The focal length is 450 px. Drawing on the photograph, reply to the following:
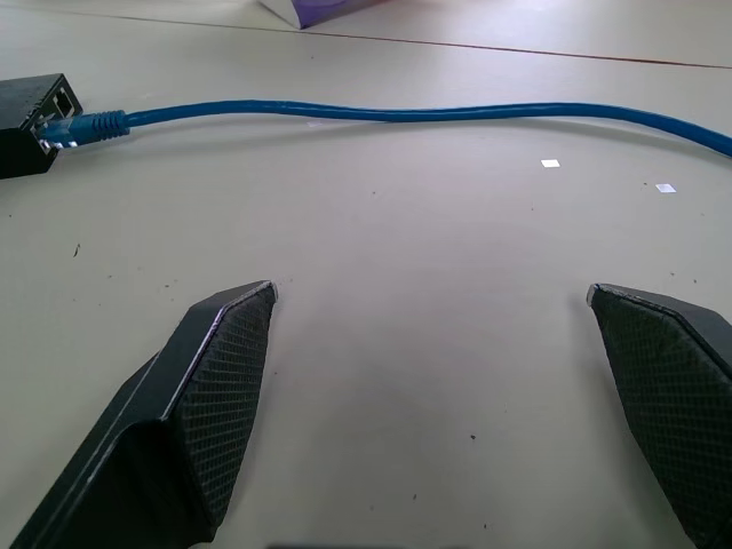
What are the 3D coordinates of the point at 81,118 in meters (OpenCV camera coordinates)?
(-0.102, -0.057, 0.165)

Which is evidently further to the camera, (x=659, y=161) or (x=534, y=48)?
(x=534, y=48)

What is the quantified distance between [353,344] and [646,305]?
0.06m

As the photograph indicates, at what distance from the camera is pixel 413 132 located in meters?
0.16

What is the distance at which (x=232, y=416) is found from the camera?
2.91 inches

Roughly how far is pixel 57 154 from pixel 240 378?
14.8 cm

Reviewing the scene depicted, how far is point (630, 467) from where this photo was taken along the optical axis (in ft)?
0.28

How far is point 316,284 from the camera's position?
0.12 metres

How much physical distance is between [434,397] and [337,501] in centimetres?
2.9

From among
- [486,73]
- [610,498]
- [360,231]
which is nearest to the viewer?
[610,498]

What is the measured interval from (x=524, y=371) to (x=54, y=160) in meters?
0.18

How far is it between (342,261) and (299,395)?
40 mm

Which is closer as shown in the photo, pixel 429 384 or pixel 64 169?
pixel 429 384

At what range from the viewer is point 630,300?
8.3 cm

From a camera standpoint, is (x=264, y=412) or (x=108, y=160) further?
(x=108, y=160)

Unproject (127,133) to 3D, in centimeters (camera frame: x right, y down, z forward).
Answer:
(-8.8, -5.3, 16.9)

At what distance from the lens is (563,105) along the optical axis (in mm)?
164

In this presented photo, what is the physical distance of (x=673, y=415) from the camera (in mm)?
72

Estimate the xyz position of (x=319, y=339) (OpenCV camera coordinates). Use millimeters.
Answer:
(-9, 15, 107)

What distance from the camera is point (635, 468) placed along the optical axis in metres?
0.09

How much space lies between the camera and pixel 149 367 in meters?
0.07

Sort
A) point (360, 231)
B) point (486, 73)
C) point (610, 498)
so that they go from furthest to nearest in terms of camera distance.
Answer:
point (486, 73), point (360, 231), point (610, 498)

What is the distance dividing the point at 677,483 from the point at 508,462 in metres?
0.03
